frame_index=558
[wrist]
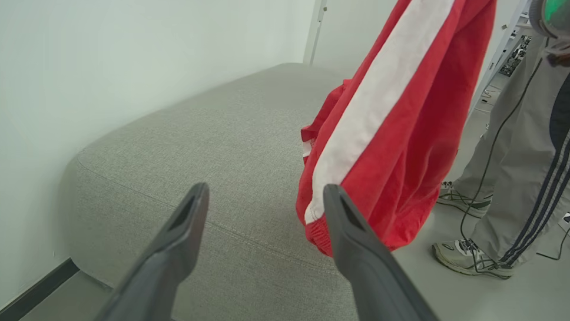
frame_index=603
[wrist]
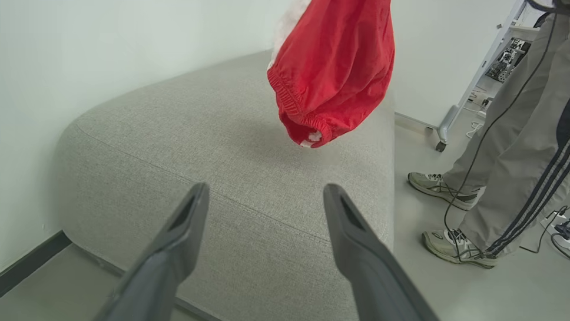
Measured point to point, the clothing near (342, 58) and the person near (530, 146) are 0.685 m apart.
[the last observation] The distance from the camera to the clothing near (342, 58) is 0.317 m.
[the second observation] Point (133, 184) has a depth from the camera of 0.379 m.
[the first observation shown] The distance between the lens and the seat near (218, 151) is 0.485 m.
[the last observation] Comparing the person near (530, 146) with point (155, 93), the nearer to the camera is point (155, 93).
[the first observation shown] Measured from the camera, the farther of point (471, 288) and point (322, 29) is point (322, 29).
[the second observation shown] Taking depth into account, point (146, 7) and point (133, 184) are 0.378 m apart.
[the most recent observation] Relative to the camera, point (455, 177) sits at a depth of 1.166 m.
